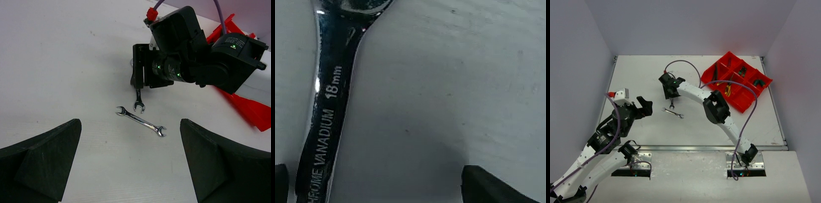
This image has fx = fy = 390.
> How far away from the viewer does the silver open-end wrench at (326, 114) sit?
Maybe 139 millimeters.
> Say the depth of the spot at pixel (535, 42).
142 millimeters.
> Check whether the distance from the camera to the spot at pixel (347, 54) exceeds 200 millimeters. Yes or no?
No
> how far apart the silver open-end wrench at (326, 114) and the spot at pixel (535, 42)
Just about 78 millimeters.
